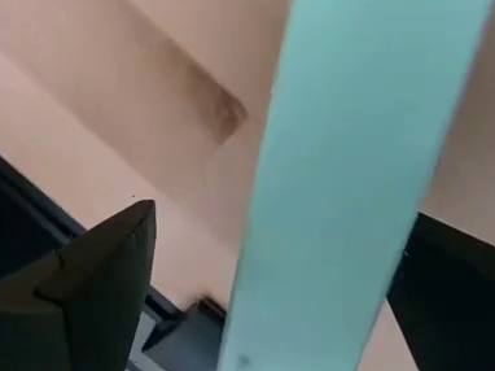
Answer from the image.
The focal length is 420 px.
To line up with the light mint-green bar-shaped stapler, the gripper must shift right.
